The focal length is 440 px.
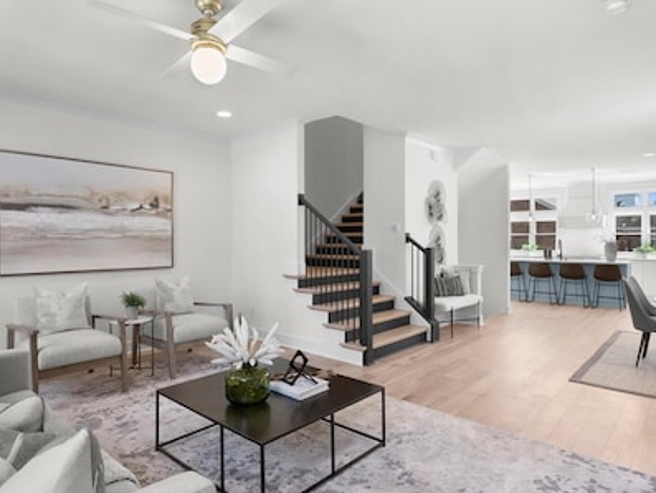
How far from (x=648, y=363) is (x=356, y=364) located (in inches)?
121

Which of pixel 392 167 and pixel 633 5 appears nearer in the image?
pixel 633 5

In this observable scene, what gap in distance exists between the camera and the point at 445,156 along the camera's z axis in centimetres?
690

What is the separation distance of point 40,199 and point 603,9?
184 inches

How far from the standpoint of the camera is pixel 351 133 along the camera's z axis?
7.23 metres

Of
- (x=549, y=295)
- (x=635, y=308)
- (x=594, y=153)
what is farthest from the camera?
(x=549, y=295)

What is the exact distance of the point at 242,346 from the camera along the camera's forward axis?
97.0 inches

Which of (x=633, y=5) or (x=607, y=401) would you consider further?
(x=607, y=401)

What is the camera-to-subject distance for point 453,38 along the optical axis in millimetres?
2958

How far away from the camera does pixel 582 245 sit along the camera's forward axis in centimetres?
990

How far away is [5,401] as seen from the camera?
233cm

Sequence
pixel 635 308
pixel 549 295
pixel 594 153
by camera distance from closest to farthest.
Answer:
pixel 635 308, pixel 594 153, pixel 549 295

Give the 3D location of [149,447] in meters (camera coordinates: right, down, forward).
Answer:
(-1.13, 1.26, 2.79)

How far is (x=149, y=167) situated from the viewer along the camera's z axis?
4.96 meters

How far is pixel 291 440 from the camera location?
2.92 metres

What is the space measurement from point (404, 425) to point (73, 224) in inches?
142

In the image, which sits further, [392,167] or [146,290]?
[392,167]

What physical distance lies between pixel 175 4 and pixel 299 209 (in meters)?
2.88

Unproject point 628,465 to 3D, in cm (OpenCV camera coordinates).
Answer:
(174, 127, 265)

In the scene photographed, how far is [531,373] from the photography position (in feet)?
14.6

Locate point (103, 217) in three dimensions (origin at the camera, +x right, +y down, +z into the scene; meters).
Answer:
(-2.36, -0.31, 4.57)

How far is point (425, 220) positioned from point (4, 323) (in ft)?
16.8

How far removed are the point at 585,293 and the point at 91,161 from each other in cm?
854
